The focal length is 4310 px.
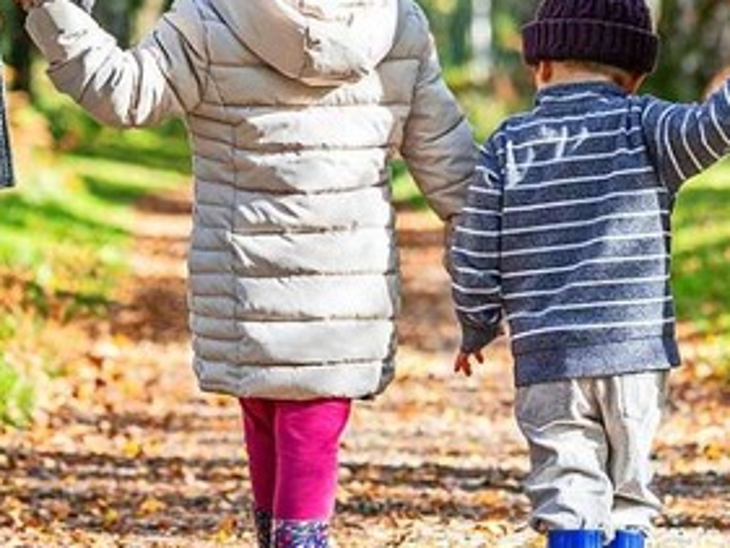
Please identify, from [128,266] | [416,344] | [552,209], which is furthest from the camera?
[128,266]

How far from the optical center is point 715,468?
48.8 ft

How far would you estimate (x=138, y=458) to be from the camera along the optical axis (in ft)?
50.7

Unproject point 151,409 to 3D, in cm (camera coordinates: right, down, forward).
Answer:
(-89, 56, 1799)

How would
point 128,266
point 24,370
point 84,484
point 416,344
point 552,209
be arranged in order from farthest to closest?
1. point 128,266
2. point 416,344
3. point 24,370
4. point 84,484
5. point 552,209

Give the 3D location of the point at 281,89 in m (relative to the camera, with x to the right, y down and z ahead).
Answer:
(-0.18, -0.40, 9.28)

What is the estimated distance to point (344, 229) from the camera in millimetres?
9313

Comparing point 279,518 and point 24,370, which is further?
point 24,370

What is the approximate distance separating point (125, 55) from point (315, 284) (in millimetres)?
645

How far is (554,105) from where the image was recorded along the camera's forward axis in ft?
30.9

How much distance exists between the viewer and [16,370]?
18.3 meters

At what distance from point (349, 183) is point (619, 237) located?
0.60m

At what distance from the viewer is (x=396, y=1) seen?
31.1 feet

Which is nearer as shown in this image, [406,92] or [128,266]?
[406,92]

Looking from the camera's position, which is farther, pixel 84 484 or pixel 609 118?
pixel 84 484

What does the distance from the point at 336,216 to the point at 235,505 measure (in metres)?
4.46

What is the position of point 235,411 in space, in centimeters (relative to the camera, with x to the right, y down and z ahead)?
(-54, 58, 1803)

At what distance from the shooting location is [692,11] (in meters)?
41.4

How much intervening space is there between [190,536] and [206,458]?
9.85 ft

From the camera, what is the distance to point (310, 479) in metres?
9.42

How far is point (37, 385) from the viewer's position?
18.2 metres

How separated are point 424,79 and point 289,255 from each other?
61 centimetres

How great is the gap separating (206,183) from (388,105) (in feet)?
1.47
